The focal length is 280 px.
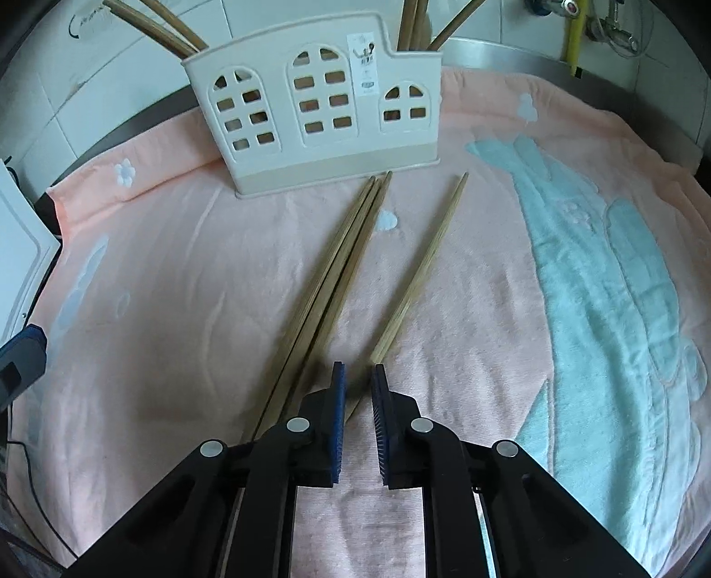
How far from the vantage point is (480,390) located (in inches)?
4.61

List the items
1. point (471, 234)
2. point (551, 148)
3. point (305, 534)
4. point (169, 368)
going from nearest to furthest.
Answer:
point (305, 534)
point (169, 368)
point (471, 234)
point (551, 148)

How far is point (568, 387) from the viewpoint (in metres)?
0.11

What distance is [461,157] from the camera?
23.8 centimetres

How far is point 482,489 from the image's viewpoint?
58 millimetres

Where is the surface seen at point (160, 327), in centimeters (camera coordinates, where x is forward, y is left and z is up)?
(16.1, 13.6, -2.5)

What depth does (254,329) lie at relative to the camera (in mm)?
151

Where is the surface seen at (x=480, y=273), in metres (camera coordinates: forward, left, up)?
(0.156, -0.075, 0.010)

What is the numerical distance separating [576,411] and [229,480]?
154 mm

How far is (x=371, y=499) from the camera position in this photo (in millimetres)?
95

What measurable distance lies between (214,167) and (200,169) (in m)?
0.02

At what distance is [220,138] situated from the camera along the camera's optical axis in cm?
18.6

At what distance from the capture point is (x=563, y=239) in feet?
0.54

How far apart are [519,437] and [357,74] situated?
0.784ft

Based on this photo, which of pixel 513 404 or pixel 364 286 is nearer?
pixel 513 404

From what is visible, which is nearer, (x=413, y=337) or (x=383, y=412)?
(x=383, y=412)

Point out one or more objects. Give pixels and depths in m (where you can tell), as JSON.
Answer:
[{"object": "white board", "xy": [14, 247]}, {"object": "holder", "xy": [315, 106], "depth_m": 0.174}]

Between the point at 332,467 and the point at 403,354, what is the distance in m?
0.08
